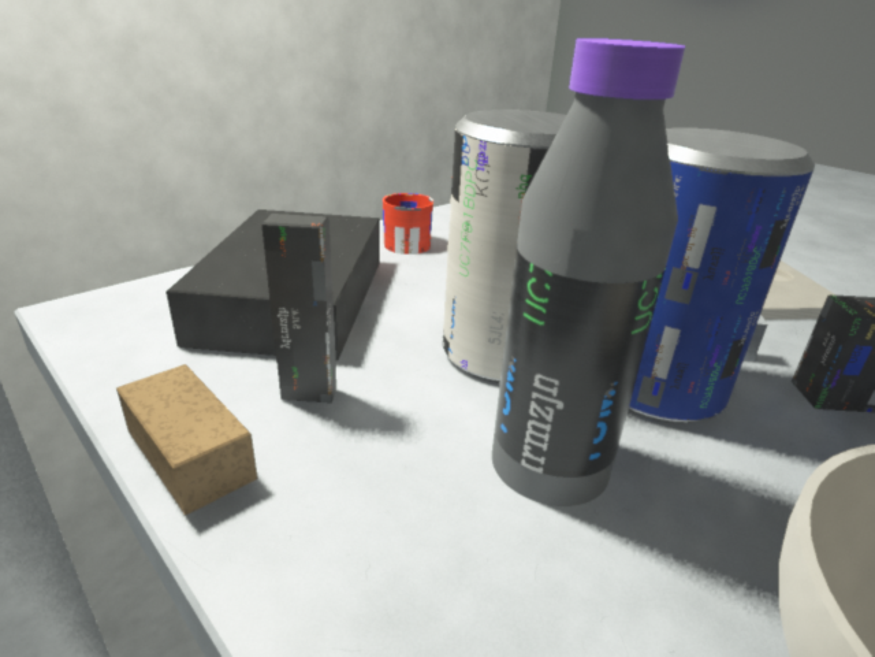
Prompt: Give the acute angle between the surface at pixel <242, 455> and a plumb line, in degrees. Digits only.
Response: 0

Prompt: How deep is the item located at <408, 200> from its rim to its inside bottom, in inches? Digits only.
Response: 1.3

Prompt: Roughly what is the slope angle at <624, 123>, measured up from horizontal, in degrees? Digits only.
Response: 69

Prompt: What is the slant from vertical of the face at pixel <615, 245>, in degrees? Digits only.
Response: 0

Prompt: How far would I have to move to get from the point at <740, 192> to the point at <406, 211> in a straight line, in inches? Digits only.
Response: 9.6

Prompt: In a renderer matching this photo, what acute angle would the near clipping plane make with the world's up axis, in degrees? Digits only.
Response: 30

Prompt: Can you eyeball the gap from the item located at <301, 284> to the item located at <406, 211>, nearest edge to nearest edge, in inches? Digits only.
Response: 6.9

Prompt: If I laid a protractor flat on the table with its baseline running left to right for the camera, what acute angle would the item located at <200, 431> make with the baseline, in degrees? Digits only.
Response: 47

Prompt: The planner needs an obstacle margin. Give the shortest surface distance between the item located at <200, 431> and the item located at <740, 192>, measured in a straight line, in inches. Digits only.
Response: 6.5

